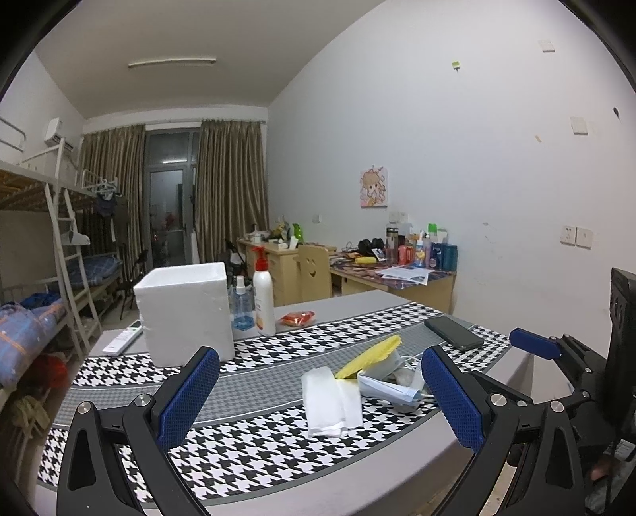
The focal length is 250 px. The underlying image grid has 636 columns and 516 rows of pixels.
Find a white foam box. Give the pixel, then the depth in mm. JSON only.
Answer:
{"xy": [186, 312], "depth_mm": 373}

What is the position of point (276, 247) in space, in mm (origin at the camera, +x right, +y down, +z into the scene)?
(-409, -274, 2299)

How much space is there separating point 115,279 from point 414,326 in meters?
3.588

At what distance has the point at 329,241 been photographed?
7.868 feet

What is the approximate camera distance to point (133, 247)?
294.0cm

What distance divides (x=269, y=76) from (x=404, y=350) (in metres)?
3.779

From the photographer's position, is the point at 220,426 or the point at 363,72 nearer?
the point at 220,426

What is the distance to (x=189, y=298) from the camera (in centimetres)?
37.1

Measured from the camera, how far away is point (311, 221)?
105.70 inches

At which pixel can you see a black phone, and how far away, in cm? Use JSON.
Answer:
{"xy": [453, 332], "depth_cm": 49.2}

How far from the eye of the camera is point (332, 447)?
0.240 meters

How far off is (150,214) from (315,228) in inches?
109.12

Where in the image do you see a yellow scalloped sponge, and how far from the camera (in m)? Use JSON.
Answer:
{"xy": [371, 356], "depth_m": 0.321}

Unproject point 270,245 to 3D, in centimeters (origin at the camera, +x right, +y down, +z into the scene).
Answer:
(-51.1, -31.5, 249.2)

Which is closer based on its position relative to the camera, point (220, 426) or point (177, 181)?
point (220, 426)

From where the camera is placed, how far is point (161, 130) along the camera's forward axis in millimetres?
2844

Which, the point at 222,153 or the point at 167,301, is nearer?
the point at 167,301

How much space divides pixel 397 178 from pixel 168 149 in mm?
3682

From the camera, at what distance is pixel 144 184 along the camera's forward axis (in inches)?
116.09

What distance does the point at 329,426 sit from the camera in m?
0.266

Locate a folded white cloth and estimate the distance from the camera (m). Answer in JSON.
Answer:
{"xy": [329, 401], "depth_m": 0.307}

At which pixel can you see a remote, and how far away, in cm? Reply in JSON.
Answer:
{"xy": [123, 337], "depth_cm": 41.9}
